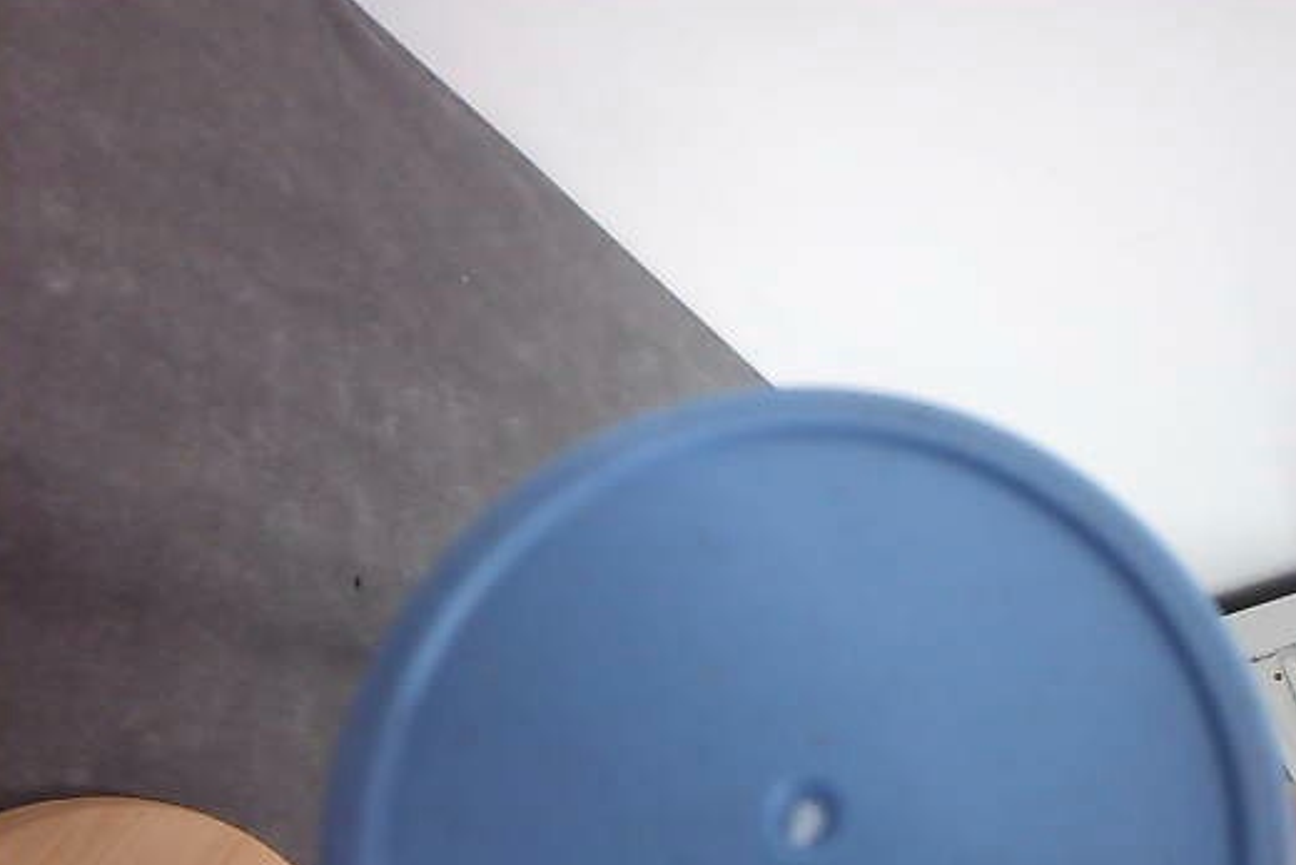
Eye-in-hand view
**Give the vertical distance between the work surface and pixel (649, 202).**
approx. 3.5 centimeters

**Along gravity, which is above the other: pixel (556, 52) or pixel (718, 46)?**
pixel (718, 46)

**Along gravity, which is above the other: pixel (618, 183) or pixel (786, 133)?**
pixel (786, 133)

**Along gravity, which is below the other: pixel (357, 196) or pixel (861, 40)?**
pixel (357, 196)

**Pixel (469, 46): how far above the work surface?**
approx. 2.5 centimeters

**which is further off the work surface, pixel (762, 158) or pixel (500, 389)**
pixel (762, 158)

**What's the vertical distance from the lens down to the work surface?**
approx. 27.3 centimeters

